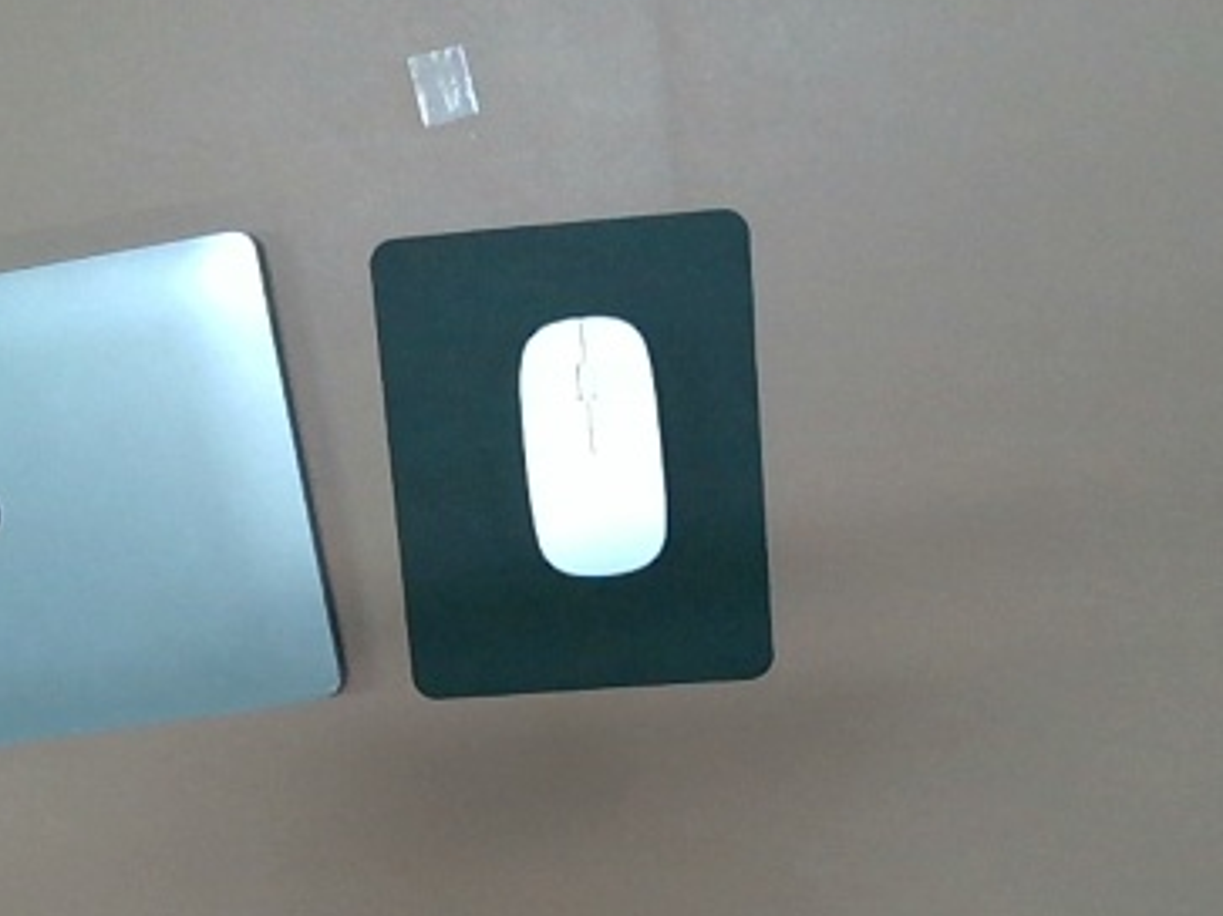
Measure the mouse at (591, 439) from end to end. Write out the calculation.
True span ≈ 11.5 cm
Endpoints: (580, 317), (604, 578)
Apparent span = sqrt((604 - 580)^2 + (578 - 317)^2) = 262 px
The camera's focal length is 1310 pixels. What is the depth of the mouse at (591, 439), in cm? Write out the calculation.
Depth = focal length * true span / apparent span = 1310 * 11.5 / 262 = 57.5 cm
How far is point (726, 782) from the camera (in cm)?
59.4
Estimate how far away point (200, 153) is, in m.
0.559
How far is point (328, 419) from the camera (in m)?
0.576
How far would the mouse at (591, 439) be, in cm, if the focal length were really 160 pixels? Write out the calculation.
Depth = focal length * true span / apparent span = 160 * 11.5 / 262 = 7.0 cm
